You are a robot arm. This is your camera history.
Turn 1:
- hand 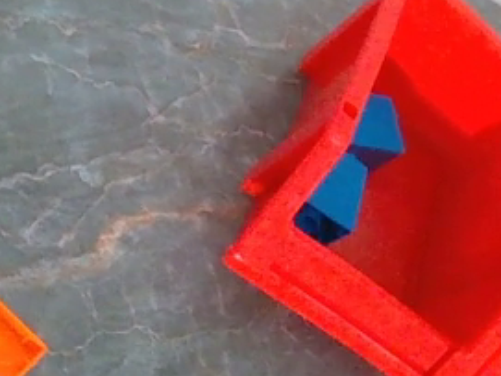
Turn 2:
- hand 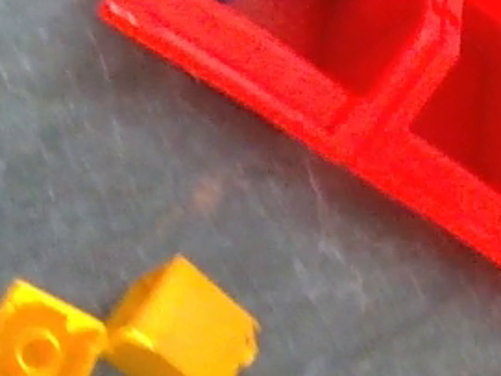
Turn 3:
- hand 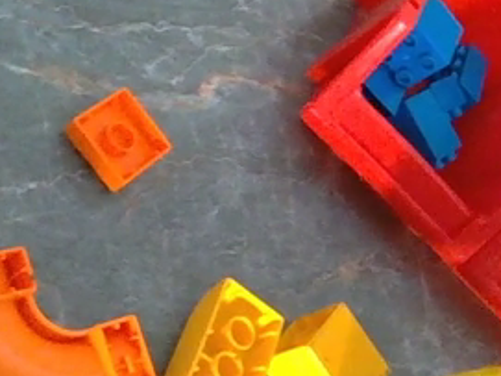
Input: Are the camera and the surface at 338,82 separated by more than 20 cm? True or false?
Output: true
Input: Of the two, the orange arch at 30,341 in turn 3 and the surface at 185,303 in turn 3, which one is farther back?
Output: the surface at 185,303 in turn 3
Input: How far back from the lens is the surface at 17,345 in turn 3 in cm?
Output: 23.8 cm
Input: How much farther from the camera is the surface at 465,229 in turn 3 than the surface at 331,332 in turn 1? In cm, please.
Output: 7.1 cm
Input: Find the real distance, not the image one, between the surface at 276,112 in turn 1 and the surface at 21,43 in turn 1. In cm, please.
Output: 12.9 cm
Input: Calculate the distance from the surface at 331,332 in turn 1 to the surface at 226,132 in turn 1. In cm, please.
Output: 10.9 cm
